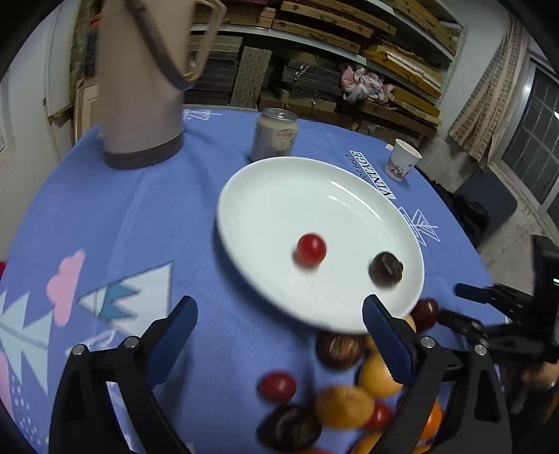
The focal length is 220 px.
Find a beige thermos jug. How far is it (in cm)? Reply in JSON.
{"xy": [138, 140], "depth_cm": 24.3}
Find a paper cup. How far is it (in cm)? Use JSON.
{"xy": [404, 156], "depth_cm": 39.2}
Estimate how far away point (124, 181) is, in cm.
24.6
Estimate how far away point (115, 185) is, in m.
0.237
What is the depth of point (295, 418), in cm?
11.2
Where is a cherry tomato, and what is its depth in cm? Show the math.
Position in the image: (311, 246)
Endpoints: (306, 267), (315, 234)
Span in pixels = √((315 − 306)² + (267 − 234)²) = 34 px
True span ≈ 3.4 cm
Distance = focal length × true span ÷ span in pixels = 220 × 3.4 ÷ 34 = 22.0 cm
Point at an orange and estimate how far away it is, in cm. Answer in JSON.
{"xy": [340, 407], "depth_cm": 11.1}
